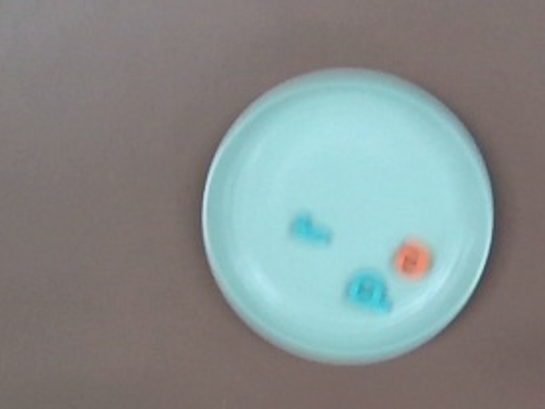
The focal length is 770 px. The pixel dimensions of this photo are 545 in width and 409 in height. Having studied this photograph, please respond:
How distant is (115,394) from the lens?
60.5 centimetres

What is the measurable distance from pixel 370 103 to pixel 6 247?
290mm

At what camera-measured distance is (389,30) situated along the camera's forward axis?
1.710 feet

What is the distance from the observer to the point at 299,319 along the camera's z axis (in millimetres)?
556

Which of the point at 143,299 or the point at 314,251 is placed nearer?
the point at 314,251

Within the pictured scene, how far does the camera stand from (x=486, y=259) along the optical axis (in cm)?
52.4

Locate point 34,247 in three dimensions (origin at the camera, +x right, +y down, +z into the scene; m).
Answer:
(-0.173, 0.033, 0.594)

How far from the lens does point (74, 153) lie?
576 mm

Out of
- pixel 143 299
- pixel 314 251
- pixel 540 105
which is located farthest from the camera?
pixel 143 299

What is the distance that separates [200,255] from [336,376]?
0.136m

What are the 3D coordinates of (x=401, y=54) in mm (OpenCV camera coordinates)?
(89, -102, 522)

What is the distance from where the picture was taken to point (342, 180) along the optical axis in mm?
539

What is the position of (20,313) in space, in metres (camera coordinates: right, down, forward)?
(-0.188, 0.084, 0.606)

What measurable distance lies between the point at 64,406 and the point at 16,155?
7.70 inches

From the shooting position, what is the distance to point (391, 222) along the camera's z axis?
538 millimetres

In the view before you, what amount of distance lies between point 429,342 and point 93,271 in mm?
255

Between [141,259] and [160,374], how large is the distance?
91mm

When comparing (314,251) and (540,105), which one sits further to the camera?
(314,251)

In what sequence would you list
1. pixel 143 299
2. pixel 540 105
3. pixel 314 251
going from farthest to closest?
pixel 143 299
pixel 314 251
pixel 540 105

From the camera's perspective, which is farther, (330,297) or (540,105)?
(330,297)

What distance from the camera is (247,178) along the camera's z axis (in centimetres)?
54.4

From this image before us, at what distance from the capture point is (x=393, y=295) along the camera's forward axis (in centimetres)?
54.4

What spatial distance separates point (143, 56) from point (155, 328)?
7.82 inches
